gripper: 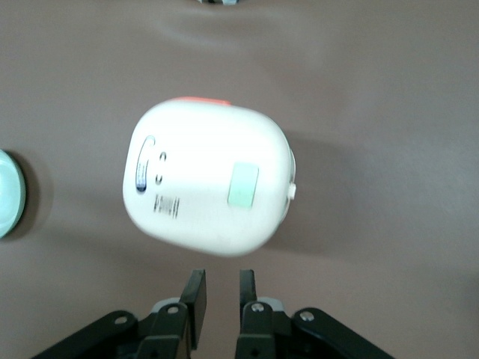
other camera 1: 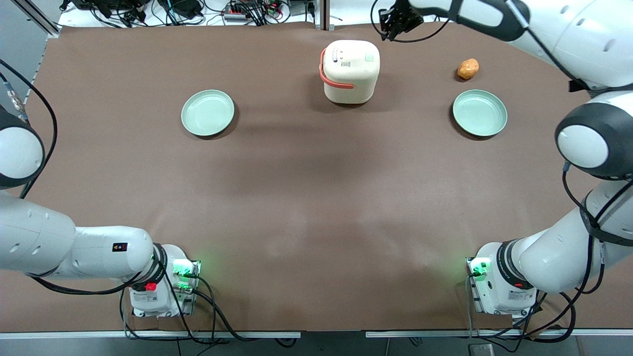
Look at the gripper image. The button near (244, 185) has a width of 27 millimetres.
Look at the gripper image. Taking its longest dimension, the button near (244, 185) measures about 46 millimetres.
